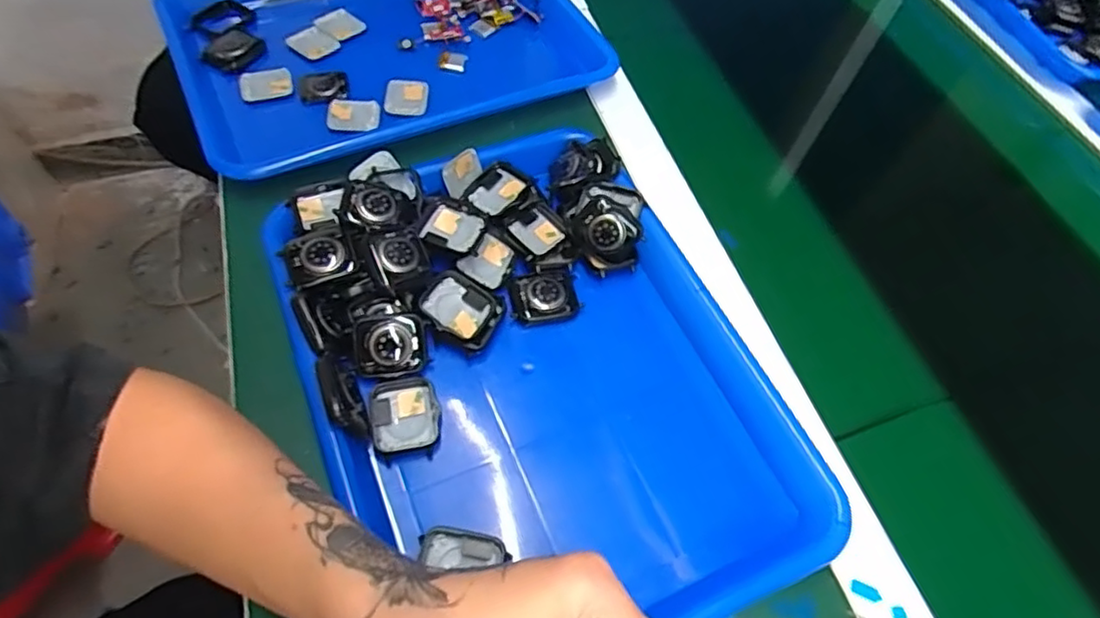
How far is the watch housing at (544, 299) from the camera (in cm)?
42.7
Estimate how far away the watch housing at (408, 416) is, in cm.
37.0
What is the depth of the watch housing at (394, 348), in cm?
38.0
